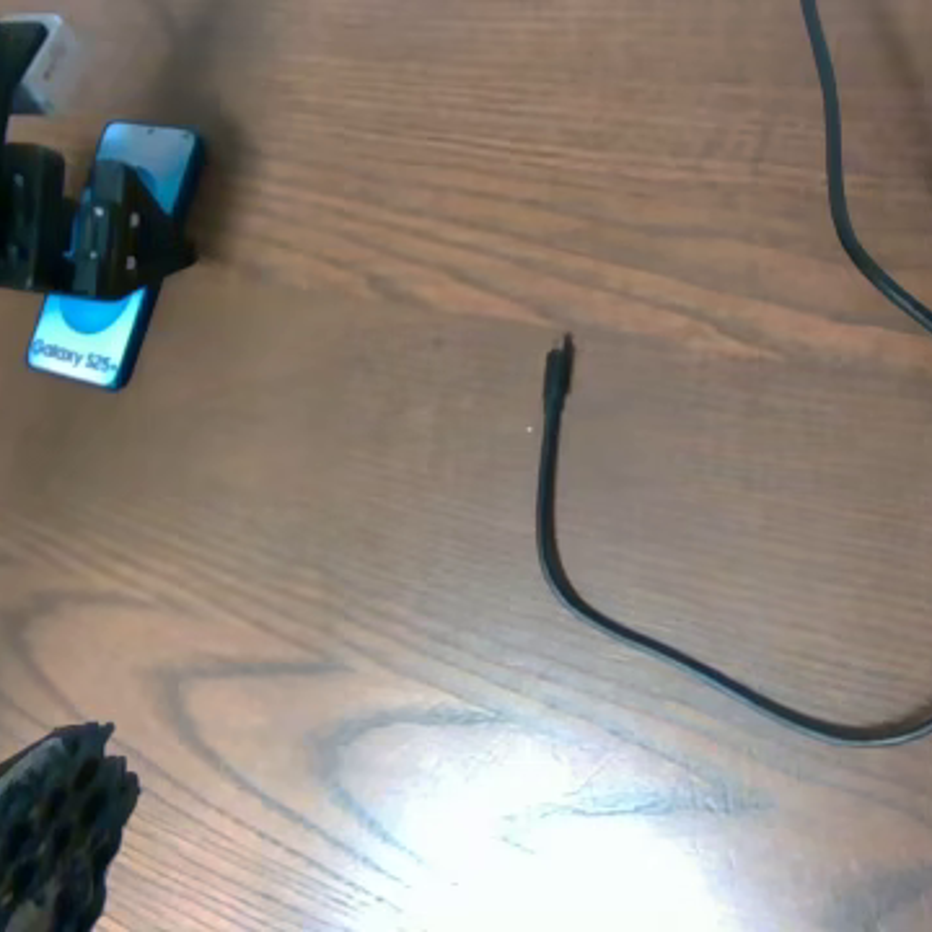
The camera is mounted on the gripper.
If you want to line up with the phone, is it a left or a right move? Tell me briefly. For the phone, it's left.
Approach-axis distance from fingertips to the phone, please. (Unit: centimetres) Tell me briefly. About 37.9 centimeters along the axis.
